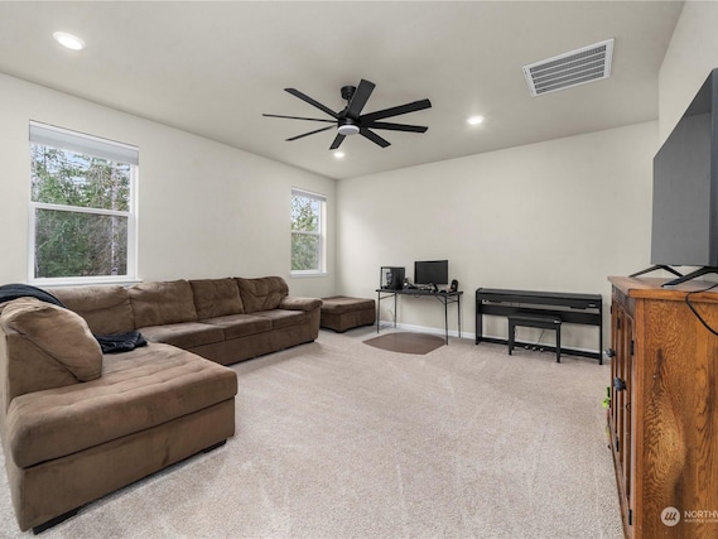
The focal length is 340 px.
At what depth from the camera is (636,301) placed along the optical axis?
3.66 feet

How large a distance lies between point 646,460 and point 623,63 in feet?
9.74

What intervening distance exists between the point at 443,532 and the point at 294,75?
10.4 ft

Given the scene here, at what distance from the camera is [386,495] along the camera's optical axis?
1.68m

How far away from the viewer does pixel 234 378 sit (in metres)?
2.14

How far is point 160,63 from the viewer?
105 inches

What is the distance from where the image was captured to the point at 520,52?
101 inches

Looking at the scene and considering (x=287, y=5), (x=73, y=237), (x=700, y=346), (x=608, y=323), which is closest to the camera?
(x=700, y=346)

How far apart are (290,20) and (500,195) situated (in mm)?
3591

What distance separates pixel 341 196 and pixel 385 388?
14.0 feet

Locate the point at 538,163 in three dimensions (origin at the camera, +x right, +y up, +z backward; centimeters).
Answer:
(233, 138, -453)

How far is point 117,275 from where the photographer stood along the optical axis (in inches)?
142

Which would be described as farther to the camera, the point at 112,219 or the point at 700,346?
the point at 112,219

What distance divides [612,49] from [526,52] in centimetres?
60

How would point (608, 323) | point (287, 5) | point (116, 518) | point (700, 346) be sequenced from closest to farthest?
point (700, 346) → point (116, 518) → point (287, 5) → point (608, 323)

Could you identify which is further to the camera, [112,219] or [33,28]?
[112,219]

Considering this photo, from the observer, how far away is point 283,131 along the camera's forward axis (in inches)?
162

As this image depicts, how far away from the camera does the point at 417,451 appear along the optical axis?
208 cm

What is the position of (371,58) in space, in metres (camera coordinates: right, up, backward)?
(0.09, 1.60, -2.61)

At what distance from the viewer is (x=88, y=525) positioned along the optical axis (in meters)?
1.46

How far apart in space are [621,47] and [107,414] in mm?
3940

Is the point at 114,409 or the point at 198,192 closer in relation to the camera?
the point at 114,409

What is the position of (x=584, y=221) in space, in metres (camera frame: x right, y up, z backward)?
(2.74, 0.58, -4.24)
